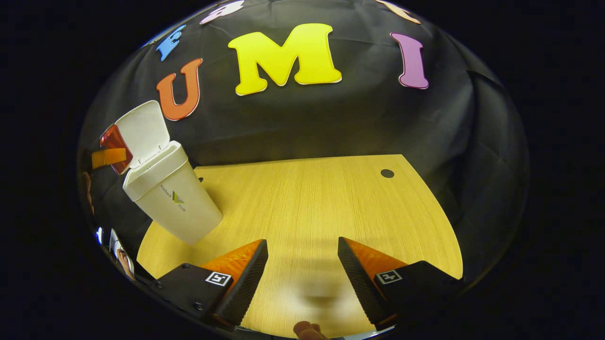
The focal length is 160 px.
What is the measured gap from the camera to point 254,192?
1.652 ft

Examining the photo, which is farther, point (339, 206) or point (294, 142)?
point (294, 142)

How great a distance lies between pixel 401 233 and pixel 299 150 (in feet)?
1.570

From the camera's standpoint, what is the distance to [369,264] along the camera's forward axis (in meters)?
0.087

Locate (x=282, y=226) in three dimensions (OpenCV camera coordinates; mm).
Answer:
(-55, 161, 383)

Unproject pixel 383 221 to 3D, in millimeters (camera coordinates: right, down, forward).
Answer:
(217, 144, 349)

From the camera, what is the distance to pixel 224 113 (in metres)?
0.457

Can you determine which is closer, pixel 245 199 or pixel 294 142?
pixel 245 199

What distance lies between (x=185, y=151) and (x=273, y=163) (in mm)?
473

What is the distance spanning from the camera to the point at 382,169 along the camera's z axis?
522 millimetres

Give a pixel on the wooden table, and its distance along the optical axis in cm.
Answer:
[307,208], 43.0 cm

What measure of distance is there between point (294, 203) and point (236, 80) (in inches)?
19.97

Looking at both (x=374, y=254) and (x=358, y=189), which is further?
(x=358, y=189)

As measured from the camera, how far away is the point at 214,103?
426 millimetres

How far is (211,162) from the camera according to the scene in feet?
2.073

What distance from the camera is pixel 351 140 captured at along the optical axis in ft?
1.769

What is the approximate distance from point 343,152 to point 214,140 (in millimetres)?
535

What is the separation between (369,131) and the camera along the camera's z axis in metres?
0.504
